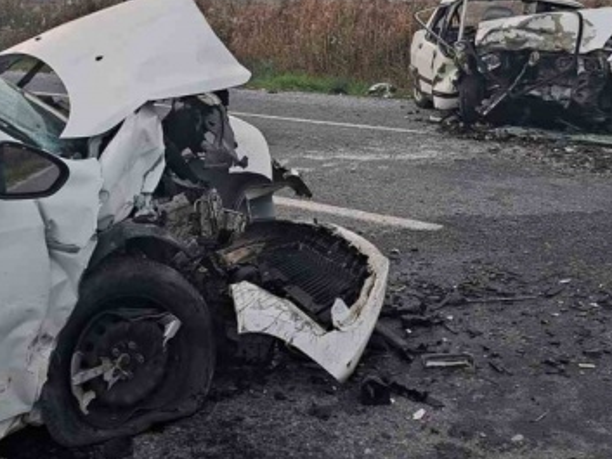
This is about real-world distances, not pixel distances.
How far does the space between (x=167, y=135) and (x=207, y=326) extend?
933 mm

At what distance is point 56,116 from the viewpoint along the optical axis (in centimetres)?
360

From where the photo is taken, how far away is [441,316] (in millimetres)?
4480

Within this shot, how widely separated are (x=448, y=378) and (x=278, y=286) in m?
0.78

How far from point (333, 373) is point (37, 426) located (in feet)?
3.49

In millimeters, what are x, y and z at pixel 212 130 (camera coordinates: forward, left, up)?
(3966, 404, 426)

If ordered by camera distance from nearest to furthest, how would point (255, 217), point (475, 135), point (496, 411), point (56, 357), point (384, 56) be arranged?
point (56, 357)
point (496, 411)
point (255, 217)
point (475, 135)
point (384, 56)

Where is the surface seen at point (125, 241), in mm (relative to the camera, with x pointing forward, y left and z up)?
(3157, 617, -41)

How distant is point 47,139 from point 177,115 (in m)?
0.73

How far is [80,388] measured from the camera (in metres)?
3.12

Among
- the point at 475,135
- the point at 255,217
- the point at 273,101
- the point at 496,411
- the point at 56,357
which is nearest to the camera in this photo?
the point at 56,357

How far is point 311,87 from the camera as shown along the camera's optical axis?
44.5ft

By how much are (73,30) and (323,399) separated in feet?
6.19

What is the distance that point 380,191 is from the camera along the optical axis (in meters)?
7.04

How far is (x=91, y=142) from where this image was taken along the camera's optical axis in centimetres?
329

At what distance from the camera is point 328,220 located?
6110mm

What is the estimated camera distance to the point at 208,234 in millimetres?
3569

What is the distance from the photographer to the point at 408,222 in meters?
6.13

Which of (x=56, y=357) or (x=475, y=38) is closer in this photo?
(x=56, y=357)

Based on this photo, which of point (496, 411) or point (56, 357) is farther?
point (496, 411)

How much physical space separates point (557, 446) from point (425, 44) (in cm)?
823

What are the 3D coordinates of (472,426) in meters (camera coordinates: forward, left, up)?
(3.43, -0.60, -0.71)
